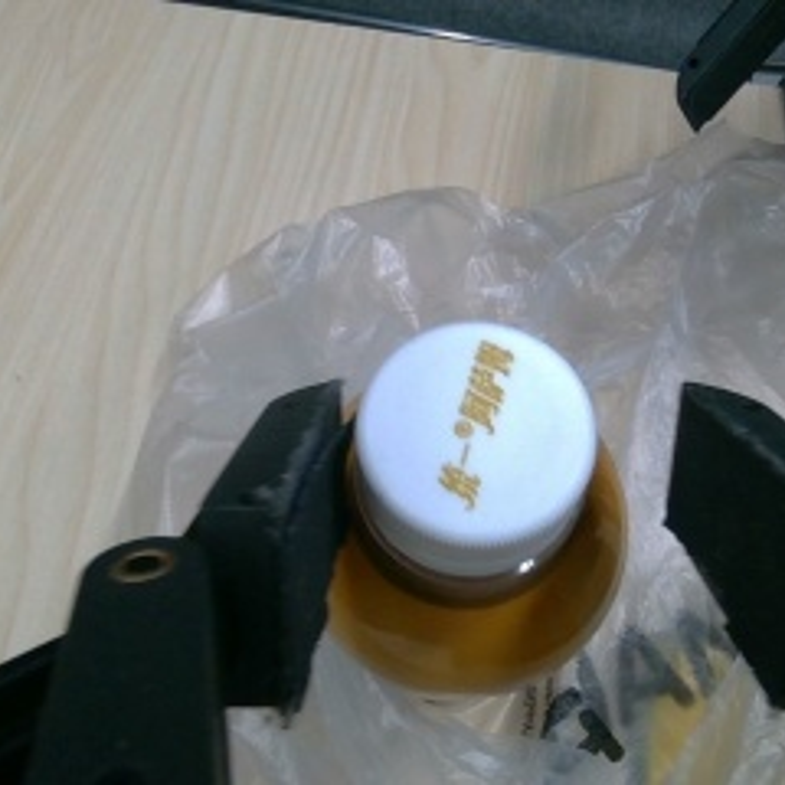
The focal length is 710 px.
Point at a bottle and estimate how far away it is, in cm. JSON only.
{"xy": [485, 551], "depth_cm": 7.0}
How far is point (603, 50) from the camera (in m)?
1.203
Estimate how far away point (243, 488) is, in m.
0.071
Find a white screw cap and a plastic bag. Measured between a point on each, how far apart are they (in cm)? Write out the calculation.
White screw cap: pixel (475, 417), depth ~ 7.4 cm
Plastic bag: pixel (681, 273), depth ~ 23.6 cm
Gap across the image ~ 8.6 cm
Depth gap = 23.6 - 7.4 = 16.2 cm
Distance = sqrt(gap across the image**2 + depth gap**2) = sqrt(8.6**2 + 16.2**2) = 18.3 cm
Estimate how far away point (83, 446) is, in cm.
25.8
